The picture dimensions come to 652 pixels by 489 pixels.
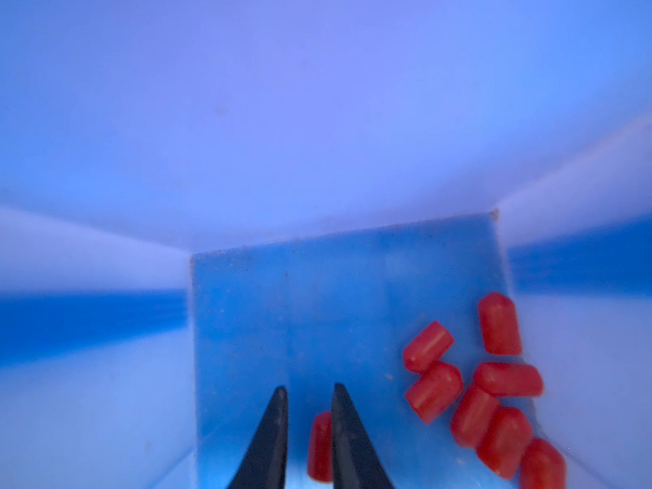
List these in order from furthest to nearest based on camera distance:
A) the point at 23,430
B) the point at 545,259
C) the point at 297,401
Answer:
the point at 297,401, the point at 545,259, the point at 23,430

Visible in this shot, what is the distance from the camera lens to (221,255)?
0.394ft

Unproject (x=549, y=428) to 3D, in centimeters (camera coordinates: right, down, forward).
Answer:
(7.1, 5.5, 9.2)

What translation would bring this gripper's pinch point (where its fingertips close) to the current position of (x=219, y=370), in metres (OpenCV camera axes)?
(-0.041, -0.001, 0.019)

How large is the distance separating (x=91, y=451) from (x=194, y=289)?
0.060 m

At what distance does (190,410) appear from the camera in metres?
0.110

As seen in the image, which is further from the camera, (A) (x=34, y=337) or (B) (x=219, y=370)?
(B) (x=219, y=370)

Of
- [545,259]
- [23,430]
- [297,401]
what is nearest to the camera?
[23,430]

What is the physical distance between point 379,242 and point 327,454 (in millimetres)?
78

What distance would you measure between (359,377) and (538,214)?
3.11 inches

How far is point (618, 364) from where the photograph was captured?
6.6 cm

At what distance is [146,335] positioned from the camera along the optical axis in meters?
0.092

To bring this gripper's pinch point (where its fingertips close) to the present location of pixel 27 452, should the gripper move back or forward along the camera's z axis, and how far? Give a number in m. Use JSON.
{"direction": "back", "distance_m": 0.038}

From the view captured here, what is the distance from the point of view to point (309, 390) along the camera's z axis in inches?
4.29

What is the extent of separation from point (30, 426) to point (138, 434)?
1.28 inches

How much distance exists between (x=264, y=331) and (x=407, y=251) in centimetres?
6.7

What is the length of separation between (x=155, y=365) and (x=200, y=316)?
26 millimetres

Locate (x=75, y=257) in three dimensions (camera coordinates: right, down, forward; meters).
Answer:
(-0.069, 0.003, 0.071)

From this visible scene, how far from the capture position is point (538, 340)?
9.2 centimetres

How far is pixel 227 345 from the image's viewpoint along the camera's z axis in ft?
0.378

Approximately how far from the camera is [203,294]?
0.391ft

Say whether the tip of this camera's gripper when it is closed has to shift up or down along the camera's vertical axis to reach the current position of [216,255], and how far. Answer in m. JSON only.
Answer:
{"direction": "up", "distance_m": 0.046}

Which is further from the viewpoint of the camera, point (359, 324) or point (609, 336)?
point (359, 324)

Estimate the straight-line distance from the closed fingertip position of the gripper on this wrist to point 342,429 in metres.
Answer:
0.022

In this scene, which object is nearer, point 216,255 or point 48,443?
point 48,443

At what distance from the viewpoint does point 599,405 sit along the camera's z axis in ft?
0.237

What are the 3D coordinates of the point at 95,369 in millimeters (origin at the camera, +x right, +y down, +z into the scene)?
(-66, 33, 74)
